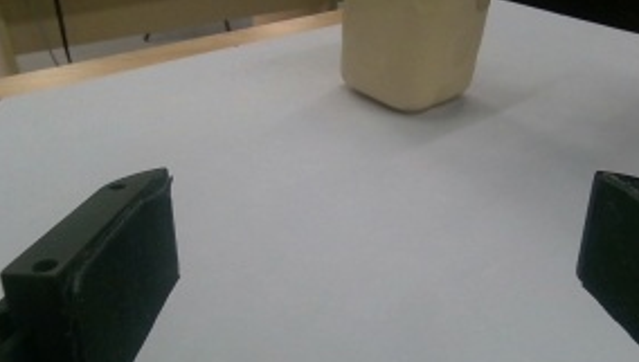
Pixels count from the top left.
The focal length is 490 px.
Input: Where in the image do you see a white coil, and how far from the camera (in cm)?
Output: not visible
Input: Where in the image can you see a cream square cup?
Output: 419,14
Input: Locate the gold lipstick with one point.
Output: not in view
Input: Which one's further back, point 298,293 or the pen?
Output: not in the image
